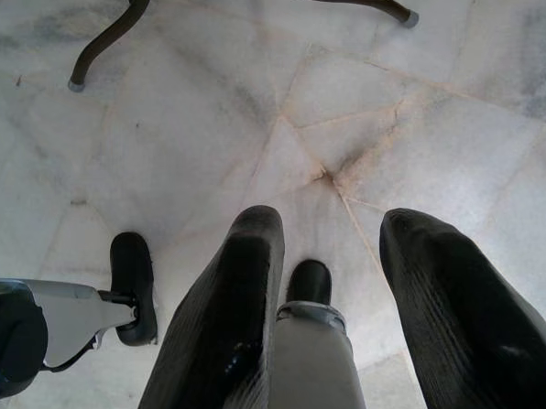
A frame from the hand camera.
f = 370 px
Could you work out the distance between the spot at (361,102) and the floor at pixel (167,117)?

approx 35.2 centimetres

At what distance from the camera does the spot at (429,403) appear?

About 7.2 centimetres.

Guess how far the floor at pixel (167,117) is from the lens.

It's 67.7 centimetres away.

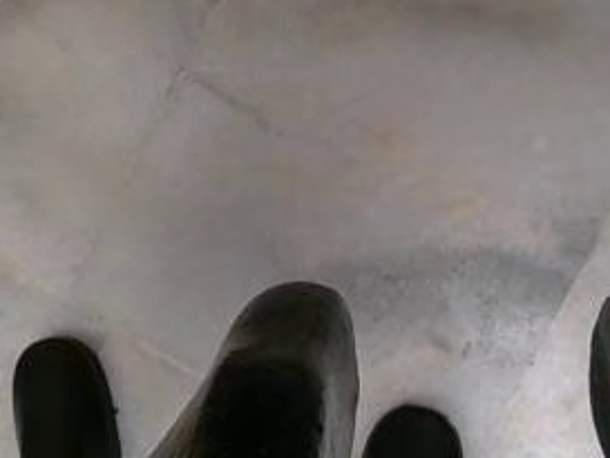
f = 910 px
Could you work out the distance between the tiled floor at pixel (360,81) and the spot at (530,242)?

approx 16.5 centimetres

At what distance from the camera does the tiled floor at pixel (360,81) appear?

About 64.6 centimetres.

Guess how far the spot at (208,61) is from the lens.

It's 66.2 centimetres away.

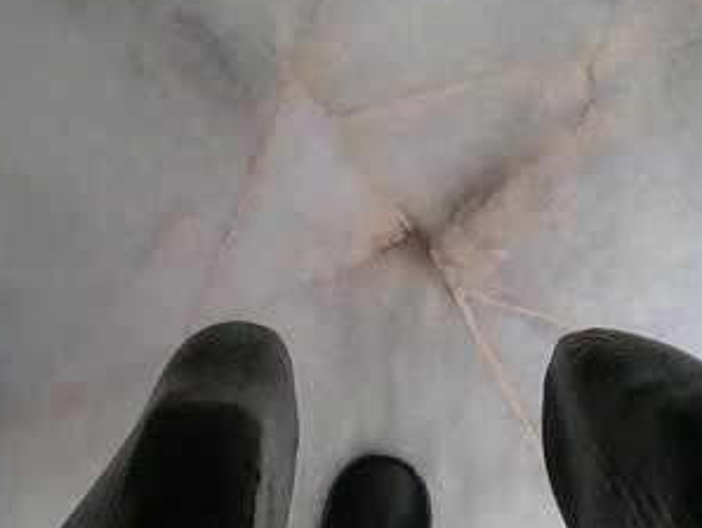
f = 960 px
Could you work out the distance between the spot at (418,340) and the tiled floor at pixel (227,95)?

approx 21.4 centimetres

At what distance from the camera does the tiled floor at pixel (227,95) appear?

About 66.1 centimetres.

Guess how far the spot at (422,241) is from the lens.

It's 64.7 centimetres away.

